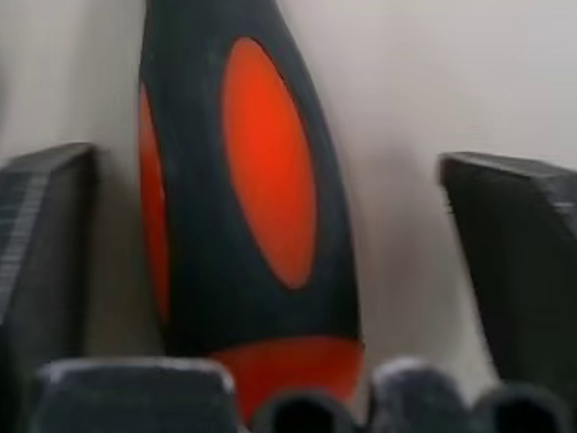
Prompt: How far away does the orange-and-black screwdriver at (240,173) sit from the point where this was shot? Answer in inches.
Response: ~3.5 in

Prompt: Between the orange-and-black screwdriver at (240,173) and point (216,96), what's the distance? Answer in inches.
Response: ~0.4 in

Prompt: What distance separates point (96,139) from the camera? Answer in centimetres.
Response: ~11.0 cm

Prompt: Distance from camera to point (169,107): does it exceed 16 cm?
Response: No

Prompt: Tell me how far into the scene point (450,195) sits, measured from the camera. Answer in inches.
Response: ~4.2 in

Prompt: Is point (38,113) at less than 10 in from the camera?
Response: Yes

